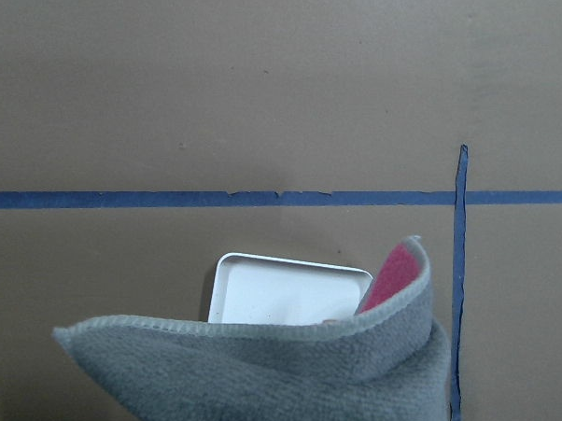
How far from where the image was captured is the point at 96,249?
0.262m

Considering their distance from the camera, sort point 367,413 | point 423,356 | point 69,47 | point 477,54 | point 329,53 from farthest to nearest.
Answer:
point 477,54, point 329,53, point 69,47, point 423,356, point 367,413

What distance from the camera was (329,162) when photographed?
0.290 m

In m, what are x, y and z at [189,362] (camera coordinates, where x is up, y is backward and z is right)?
(-0.060, -0.172, -0.036)

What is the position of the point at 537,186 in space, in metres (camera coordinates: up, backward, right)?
(0.018, -0.325, 0.194)

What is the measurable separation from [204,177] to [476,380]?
25.0cm

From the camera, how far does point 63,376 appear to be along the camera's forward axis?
262 mm

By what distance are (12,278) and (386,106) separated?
0.256 m

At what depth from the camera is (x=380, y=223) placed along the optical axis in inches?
11.82

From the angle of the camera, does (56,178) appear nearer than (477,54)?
Yes

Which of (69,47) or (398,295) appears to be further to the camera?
(69,47)

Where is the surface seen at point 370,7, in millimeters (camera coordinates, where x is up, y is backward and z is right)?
(136, -290, 60)

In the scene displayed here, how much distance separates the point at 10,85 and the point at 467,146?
0.969ft

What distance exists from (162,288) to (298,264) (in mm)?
88

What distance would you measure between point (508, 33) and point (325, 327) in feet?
0.885

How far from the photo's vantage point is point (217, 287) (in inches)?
10.90

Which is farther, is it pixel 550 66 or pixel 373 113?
pixel 550 66

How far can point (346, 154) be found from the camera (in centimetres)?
29.2

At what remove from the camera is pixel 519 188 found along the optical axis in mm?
322

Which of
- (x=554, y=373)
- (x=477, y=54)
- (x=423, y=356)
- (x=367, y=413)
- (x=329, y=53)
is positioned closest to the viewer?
(x=367, y=413)

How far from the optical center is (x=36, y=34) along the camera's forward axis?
0.249 metres

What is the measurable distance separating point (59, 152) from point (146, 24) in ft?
0.301

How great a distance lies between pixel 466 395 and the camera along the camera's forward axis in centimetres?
32.2
